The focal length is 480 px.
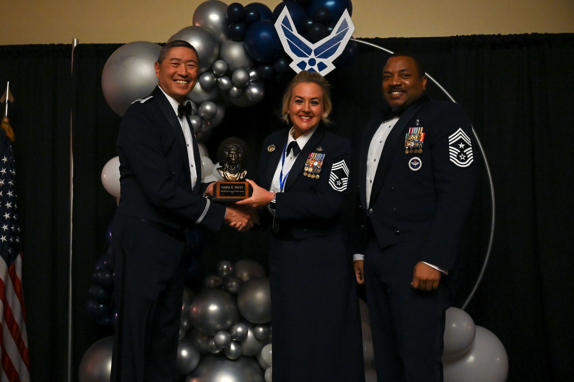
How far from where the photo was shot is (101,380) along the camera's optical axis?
3.00 metres

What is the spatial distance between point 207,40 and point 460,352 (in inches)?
98.7

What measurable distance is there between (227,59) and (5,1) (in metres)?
2.71

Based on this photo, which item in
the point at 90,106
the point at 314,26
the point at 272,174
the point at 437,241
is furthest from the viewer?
the point at 90,106

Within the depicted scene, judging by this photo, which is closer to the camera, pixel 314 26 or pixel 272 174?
pixel 272 174

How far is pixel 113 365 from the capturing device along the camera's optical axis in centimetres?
227

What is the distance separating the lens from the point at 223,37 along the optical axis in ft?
11.0

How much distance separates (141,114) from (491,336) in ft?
8.18

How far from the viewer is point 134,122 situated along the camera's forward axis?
2.35m

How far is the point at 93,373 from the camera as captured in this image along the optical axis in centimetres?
302

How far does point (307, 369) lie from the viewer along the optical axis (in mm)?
2391

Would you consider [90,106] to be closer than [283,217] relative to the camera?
No

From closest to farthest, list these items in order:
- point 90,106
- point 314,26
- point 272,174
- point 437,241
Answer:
point 437,241, point 272,174, point 314,26, point 90,106

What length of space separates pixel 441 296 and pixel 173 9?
11.4ft

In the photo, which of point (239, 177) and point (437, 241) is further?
point (239, 177)

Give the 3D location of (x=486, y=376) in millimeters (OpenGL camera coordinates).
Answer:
(1191, -1106, -2854)

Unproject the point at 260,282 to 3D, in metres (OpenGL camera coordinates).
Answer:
(-0.17, -0.59, -3.07)

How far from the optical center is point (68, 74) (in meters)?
4.12

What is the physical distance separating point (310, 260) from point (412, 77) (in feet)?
3.52

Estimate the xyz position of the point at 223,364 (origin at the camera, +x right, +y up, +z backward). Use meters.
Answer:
(-0.40, -1.10, -3.02)

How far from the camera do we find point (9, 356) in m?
3.58

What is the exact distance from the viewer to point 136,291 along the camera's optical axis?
224cm

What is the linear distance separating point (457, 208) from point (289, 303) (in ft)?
3.12
